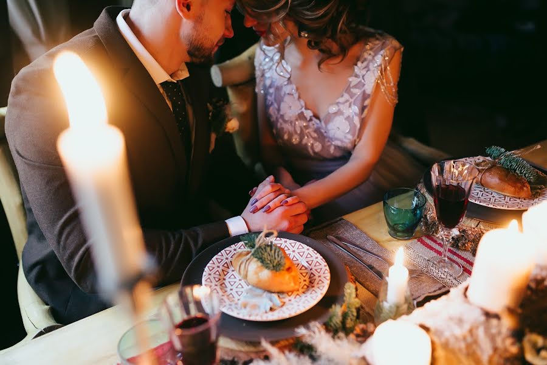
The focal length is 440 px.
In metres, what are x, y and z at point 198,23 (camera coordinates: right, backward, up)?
(-0.27, -1.58, 0.57)

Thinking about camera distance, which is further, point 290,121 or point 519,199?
point 290,121

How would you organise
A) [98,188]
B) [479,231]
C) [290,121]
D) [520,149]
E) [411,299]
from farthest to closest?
[290,121] → [520,149] → [479,231] → [411,299] → [98,188]

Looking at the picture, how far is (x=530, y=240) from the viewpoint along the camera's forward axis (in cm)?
81

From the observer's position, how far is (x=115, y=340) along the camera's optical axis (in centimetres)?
100

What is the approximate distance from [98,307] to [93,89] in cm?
112

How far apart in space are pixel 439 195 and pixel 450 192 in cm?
3

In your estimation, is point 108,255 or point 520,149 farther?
point 520,149

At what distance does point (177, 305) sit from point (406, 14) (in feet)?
18.3

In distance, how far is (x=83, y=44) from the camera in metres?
1.44

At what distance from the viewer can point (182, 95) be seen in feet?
5.84

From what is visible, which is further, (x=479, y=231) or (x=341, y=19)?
(x=341, y=19)

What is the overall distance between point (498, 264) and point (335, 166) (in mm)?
1419

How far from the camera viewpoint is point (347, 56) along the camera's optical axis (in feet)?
6.70

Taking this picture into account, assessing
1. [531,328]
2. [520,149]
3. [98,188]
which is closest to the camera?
[98,188]

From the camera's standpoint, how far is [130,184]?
149 cm

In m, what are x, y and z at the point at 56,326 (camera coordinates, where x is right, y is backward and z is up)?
(-0.64, -1.30, -0.43)

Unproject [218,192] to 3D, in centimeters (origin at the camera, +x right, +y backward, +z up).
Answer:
(-30, -235, -5)

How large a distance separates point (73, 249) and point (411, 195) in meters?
1.04

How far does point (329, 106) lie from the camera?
206 cm

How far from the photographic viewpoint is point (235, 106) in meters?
2.24

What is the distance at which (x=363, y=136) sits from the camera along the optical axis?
2.02m

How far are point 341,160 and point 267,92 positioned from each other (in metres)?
0.51
